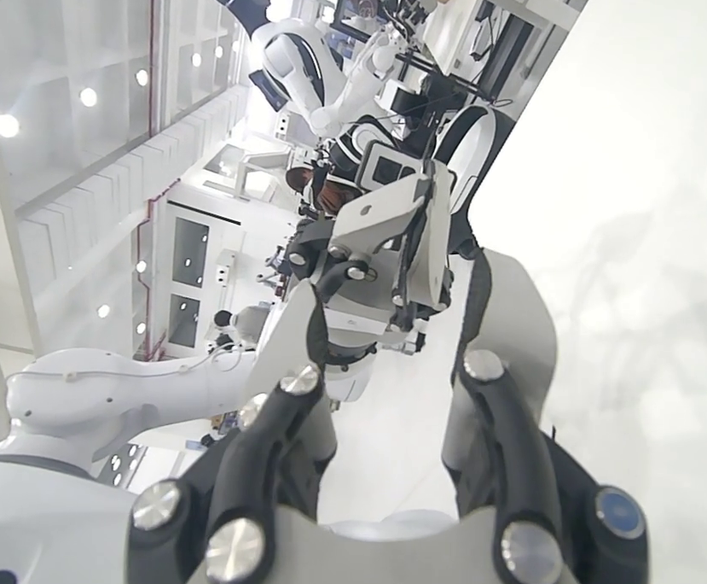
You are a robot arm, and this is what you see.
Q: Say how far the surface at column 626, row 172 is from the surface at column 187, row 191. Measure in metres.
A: roughly 6.04 m
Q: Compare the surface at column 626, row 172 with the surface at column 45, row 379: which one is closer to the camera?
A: the surface at column 626, row 172
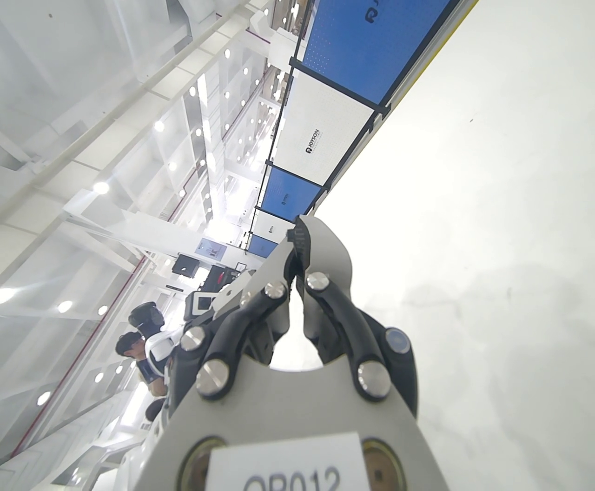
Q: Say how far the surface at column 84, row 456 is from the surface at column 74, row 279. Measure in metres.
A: roughly 4.27 m
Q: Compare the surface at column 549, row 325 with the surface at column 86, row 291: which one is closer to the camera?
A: the surface at column 549, row 325
